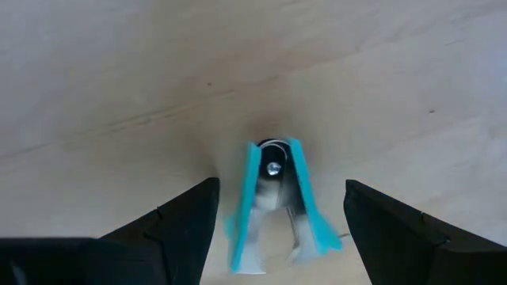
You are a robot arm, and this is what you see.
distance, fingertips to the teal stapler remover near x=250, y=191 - 18 millimetres
